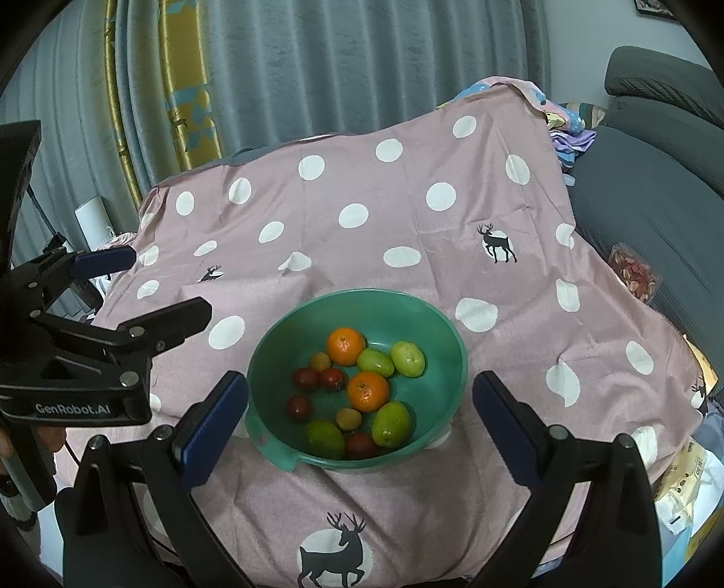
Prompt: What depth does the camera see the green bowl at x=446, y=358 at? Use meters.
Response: Depth: 0.268 m.

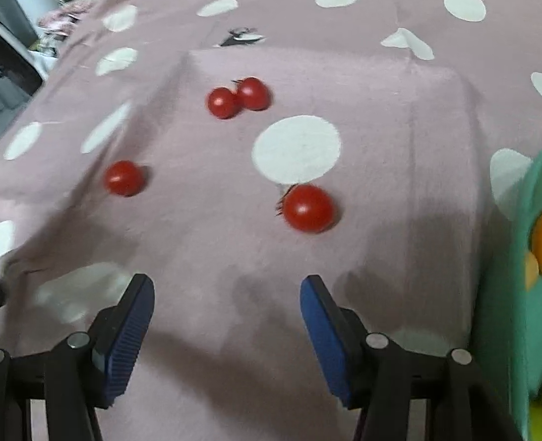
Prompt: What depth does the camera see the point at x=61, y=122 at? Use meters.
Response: Depth: 0.310 m.

